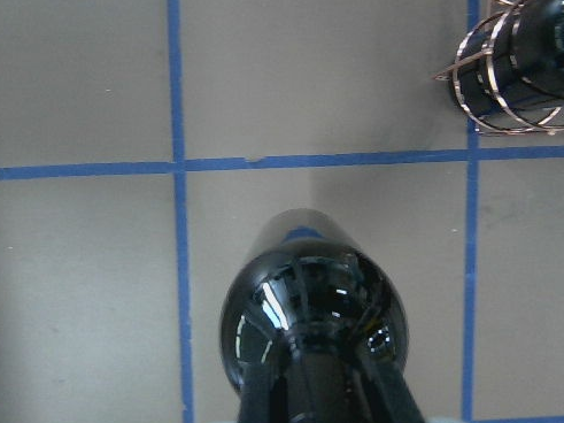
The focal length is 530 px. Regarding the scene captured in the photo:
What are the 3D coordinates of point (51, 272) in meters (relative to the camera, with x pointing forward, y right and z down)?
(0.449, -0.194, 0.052)

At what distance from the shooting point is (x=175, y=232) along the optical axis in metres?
0.447

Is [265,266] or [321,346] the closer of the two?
[321,346]

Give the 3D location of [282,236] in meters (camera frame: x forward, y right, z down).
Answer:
(0.270, 0.000, 0.013)

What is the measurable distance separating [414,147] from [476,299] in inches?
5.61

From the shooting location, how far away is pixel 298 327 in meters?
0.183

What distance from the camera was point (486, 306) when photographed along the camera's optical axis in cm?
46.0

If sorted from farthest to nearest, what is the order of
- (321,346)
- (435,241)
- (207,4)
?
1. (435,241)
2. (207,4)
3. (321,346)

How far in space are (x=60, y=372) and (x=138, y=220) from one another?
0.150 m

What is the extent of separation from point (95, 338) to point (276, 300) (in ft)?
1.037

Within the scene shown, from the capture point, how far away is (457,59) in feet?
1.288

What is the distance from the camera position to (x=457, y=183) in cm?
44.6

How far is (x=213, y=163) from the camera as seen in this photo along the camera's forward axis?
0.440 m

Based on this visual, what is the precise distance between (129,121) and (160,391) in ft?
0.762

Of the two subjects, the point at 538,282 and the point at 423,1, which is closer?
the point at 423,1

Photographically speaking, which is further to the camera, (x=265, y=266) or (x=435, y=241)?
(x=435, y=241)

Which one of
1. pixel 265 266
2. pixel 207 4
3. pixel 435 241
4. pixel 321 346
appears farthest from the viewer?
pixel 435 241

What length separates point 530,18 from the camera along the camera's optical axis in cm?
28.5

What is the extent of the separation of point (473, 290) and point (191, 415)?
0.268m

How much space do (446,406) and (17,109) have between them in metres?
0.443

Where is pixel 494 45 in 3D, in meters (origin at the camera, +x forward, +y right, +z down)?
(0.324, 0.131, -0.103)

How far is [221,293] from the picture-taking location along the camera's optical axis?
0.454 metres

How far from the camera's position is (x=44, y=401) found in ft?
1.521
